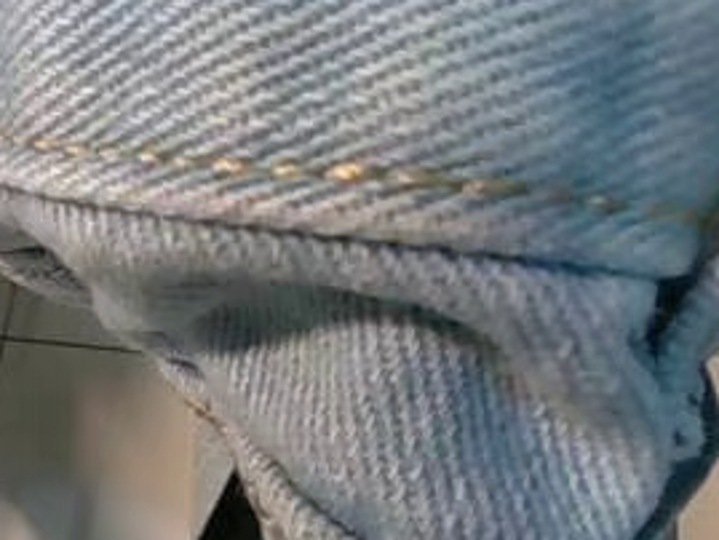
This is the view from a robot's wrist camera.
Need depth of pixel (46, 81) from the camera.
It's roughly 0.063 m from the lens.

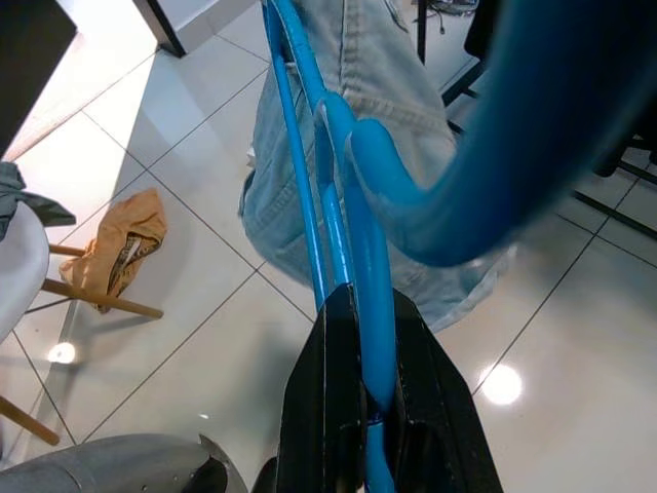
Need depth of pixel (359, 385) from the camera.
It's roughly 0.069 m from the lens.

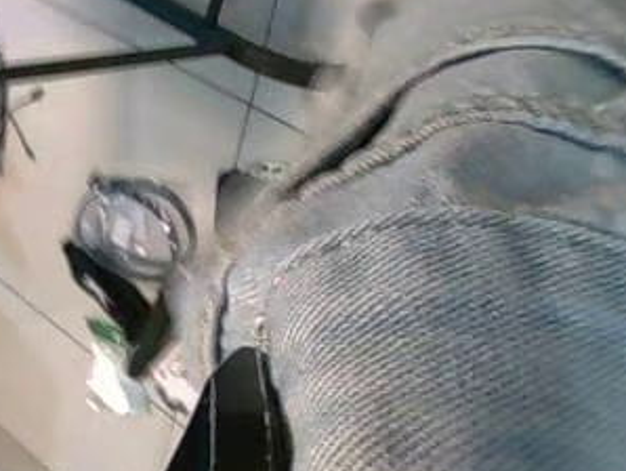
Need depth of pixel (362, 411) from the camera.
It's roughly 0.073 m from the lens.

